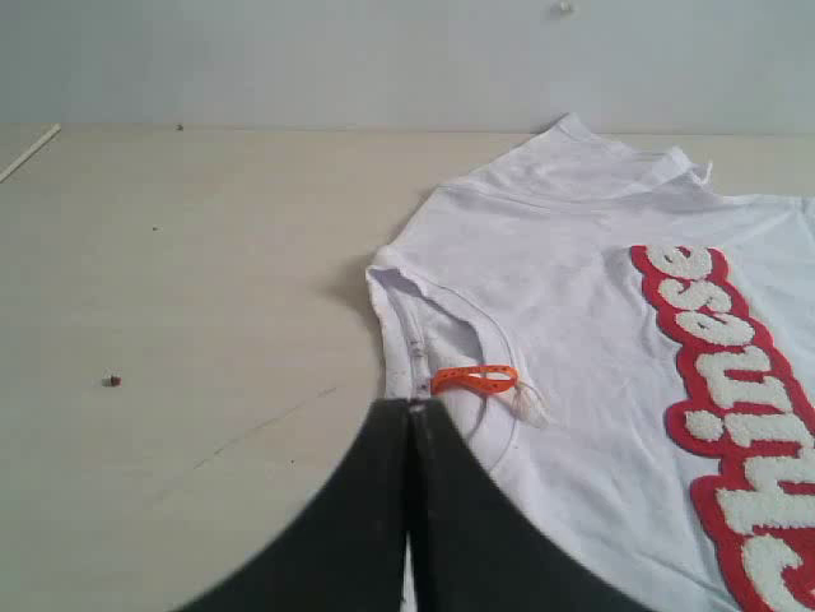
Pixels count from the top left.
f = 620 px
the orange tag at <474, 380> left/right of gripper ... Right
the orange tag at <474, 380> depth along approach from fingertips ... 21.3 cm
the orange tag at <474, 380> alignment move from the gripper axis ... Right by 3.8 cm / down by 10.8 cm
